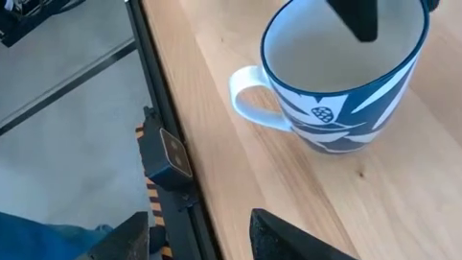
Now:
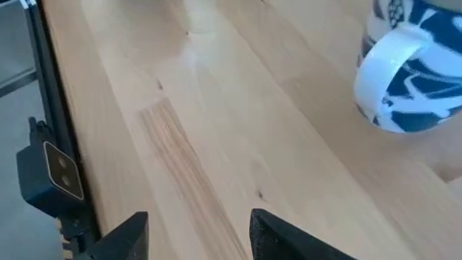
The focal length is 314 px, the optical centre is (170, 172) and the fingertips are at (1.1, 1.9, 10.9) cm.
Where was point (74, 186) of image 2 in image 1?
[184, 165]
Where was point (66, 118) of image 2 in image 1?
[170, 103]
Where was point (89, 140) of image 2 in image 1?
[192, 123]
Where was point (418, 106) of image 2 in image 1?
out of view
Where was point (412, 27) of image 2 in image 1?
out of view
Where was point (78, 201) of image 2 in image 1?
[188, 178]
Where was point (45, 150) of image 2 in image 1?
[161, 136]
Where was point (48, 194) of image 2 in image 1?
[166, 172]
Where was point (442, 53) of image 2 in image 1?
out of view
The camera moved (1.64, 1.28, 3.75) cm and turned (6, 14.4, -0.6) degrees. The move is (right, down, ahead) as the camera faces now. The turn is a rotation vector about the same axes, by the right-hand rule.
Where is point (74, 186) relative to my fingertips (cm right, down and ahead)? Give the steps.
In image 1: (184, 165)
Lens distortion: small
Without the rotation = (184, 165) rotated by (-6, -14.4, 0.6) degrees = (104, 198)
Shift in x = 104 − 74 = 30 px
Pixels from centre = 104 − 170 = -66 px
Depth = (focal length × move right − pixels from centre × move ahead) / shift = (314 × 1.64 − (-66) × 3.75) / 30 = (514.96 − (-247.5)) / 30 = 762.46 / 30 = 25.4 cm
Right of the camera = (x − centre x) × depth / focal length = (74 − 170) × 25.4 / 314 = -7.8 cm
Down from the camera = (y − centre y) × depth / focal length = (186 − 172) × 25.4 / 314 = 1.1 cm
Offset = (right, down, depth) − fingertips = (-7.8, 1.1, 25.4) − (1.1, 1.9, 10.9) = (-8.9, -0.8, 14.5) cm
If I closed now, would that point be between the fingertips? no
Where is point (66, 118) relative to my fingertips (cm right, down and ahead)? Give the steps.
In image 1: (170, 103)
Lens distortion: small
Without the rotation = (170, 103) rotated by (-6, -14.4, 0.6) degrees = (91, 135)
Shift in x = 91 − 66 = 25 px
Pixels from centre = 91 − 170 = -79 px
Depth = (focal length × move right − pixels from centre × move ahead) / shift = (314 × 1.64 − (-79) × 3.75) / 25 = (514.96 − (-296.25)) / 25 = 811.21 / 25 = 32.4 cm
Right of the camera = (x − centre x) × depth / focal length = (66 − 170) × 32.4 / 314 = -10.7 cm
Down from the camera = (y − centre y) × depth / focal length = (118 − 172) × 32.4 / 314 = -5.6 cm
Offset = (right, down, depth) − fingertips = (-10.7, -5.6, 32.4) − (1.1, 1.9, 10.9) = (-11.8, -7.5, 21.5) cm
If I closed now, would that point be between the fingertips? no
